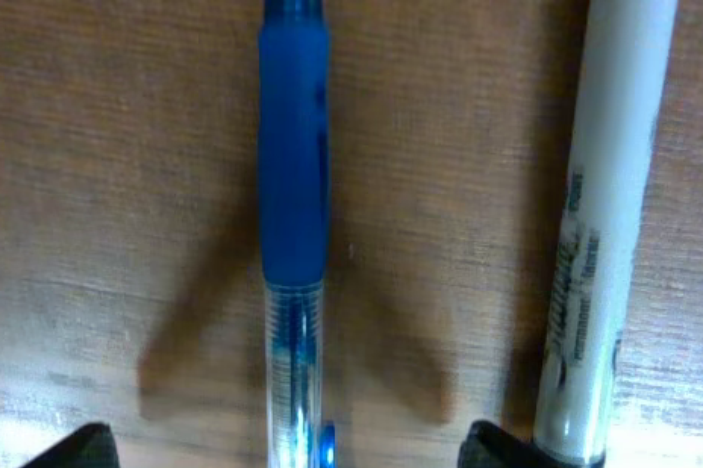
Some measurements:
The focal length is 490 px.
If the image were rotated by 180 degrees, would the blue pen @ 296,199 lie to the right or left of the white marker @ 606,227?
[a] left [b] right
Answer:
[b] right
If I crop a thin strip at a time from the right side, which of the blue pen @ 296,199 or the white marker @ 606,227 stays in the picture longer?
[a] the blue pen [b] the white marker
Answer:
[a] the blue pen
